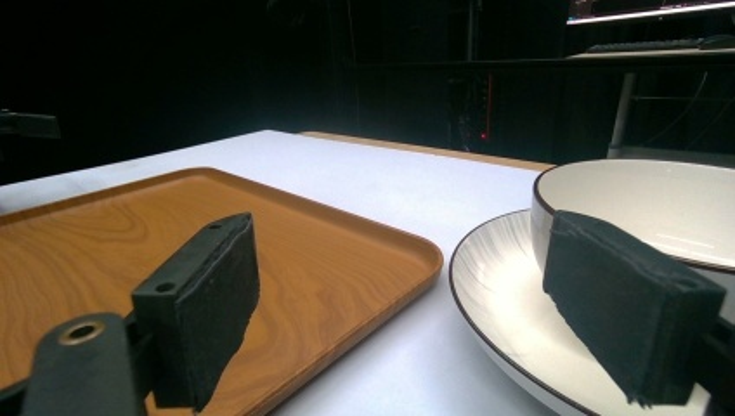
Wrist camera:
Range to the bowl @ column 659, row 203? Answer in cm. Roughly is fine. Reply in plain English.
The camera is 20 cm from the bowl @ column 659, row 203.
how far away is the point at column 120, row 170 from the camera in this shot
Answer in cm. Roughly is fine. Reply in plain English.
54 cm or so.
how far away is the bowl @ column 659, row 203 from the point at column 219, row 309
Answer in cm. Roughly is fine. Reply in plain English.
My estimate is 22 cm.
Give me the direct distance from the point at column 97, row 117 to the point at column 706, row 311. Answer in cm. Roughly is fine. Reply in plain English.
About 119 cm.
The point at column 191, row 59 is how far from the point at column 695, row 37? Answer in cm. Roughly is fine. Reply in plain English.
I'd say 168 cm.
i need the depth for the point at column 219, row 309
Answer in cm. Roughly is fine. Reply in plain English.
Estimated at 7 cm.
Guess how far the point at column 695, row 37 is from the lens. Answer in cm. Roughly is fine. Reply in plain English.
About 129 cm from the camera.
